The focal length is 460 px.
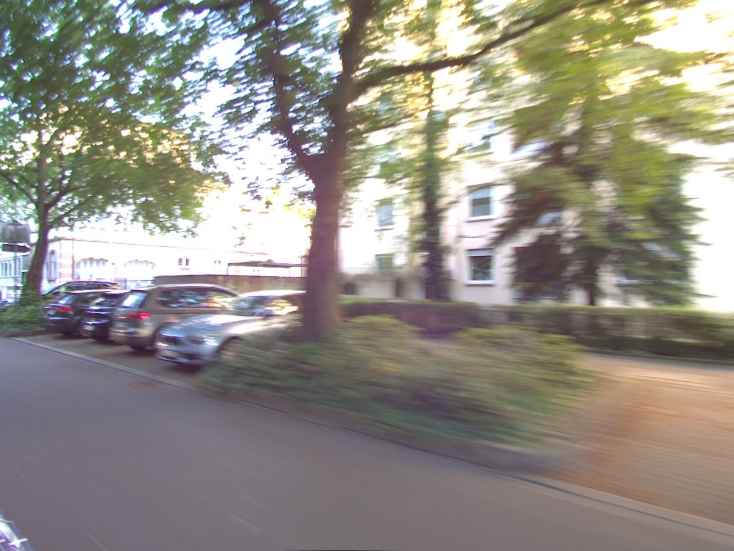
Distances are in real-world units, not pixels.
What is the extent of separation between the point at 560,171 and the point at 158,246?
1202 inches

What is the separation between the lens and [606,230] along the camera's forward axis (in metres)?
11.8

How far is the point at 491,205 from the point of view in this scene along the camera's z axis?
2019 centimetres

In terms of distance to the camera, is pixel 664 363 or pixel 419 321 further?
pixel 419 321

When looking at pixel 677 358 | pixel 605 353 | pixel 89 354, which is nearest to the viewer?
pixel 677 358

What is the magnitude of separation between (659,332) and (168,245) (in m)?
33.8

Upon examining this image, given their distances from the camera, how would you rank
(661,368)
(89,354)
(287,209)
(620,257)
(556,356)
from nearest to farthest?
1. (556,356)
2. (661,368)
3. (89,354)
4. (620,257)
5. (287,209)

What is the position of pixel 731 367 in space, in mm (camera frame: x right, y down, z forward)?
(6253, 1533, 8218)

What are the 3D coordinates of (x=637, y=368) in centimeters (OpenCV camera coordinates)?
(466, 155, 816)

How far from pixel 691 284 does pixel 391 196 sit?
7883 millimetres

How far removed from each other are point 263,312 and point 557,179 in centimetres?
858

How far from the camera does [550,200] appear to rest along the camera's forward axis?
13.4m

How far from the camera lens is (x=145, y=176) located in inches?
466

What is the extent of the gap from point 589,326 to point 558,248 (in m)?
5.23

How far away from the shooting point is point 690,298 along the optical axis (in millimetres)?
10999

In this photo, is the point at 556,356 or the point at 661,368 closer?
the point at 556,356

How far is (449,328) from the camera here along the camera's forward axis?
40.2 feet

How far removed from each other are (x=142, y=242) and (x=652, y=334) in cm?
3328

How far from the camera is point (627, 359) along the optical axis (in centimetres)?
889

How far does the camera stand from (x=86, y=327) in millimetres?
11760

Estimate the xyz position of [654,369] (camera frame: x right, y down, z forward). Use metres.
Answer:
(4.86, 1.56, 8.03)

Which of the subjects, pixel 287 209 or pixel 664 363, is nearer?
pixel 664 363

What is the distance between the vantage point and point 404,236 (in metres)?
13.4
